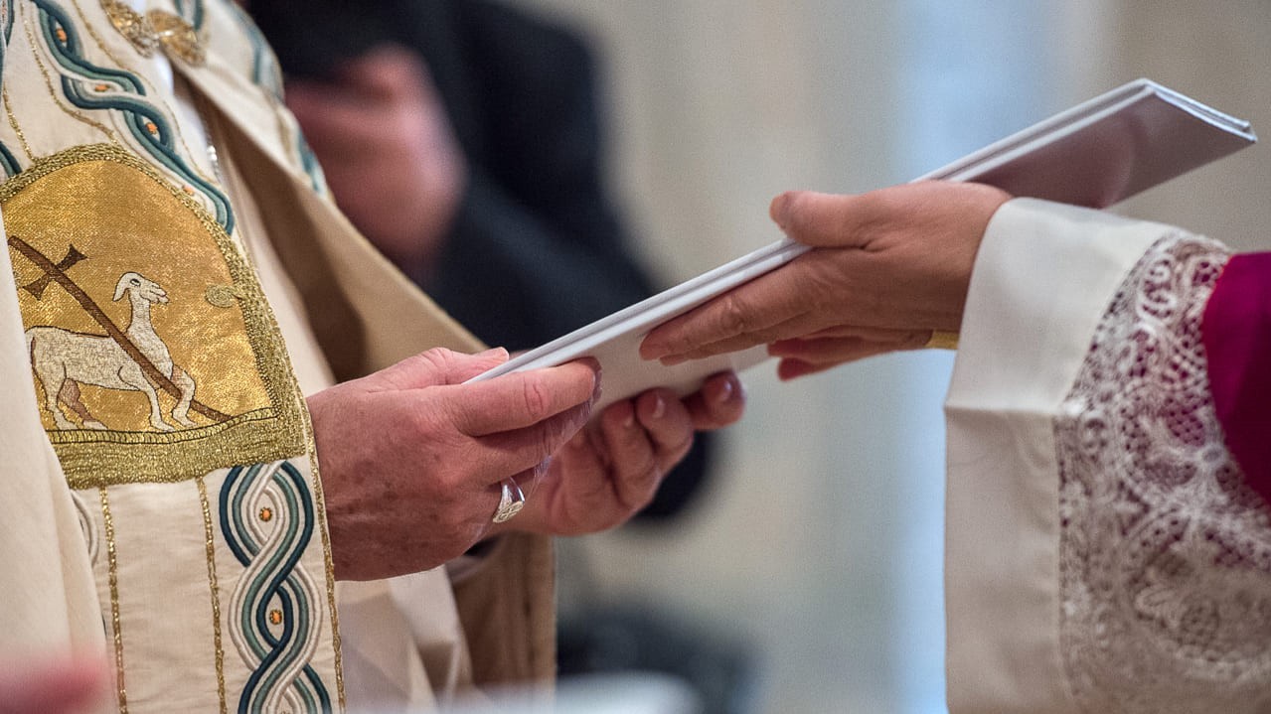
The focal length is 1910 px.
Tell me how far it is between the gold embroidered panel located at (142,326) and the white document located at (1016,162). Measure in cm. 34.4 centimetres
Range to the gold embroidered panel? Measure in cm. 69.9 centimetres
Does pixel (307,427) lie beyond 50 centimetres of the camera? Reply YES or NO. YES
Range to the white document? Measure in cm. 76.2 centimetres
